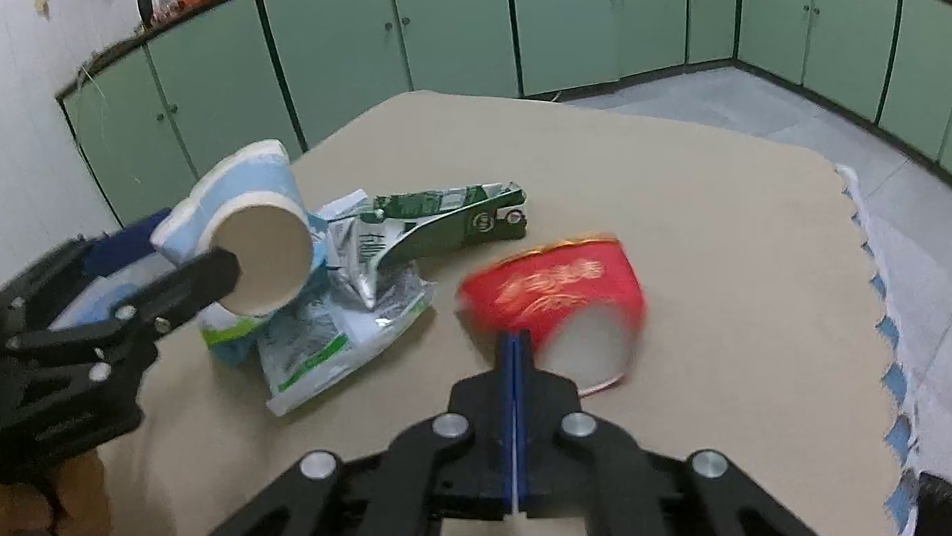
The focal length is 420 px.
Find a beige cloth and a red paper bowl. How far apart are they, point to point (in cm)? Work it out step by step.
Beige cloth: pixel (762, 359), depth ~ 18.6 cm
Red paper bowl: pixel (576, 294), depth ~ 18.3 cm
Gap in the image plane ~ 11.0 cm
Depth gap = 18.6 - 18.3 = 0.3 cm
Straight-line distance = sqrt(gap in the image plane**2 + depth gap**2) = sqrt(11.0**2 + 0.3**2) = 11.0 cm
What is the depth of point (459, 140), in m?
0.407
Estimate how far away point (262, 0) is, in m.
1.005
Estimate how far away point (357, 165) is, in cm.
39.3
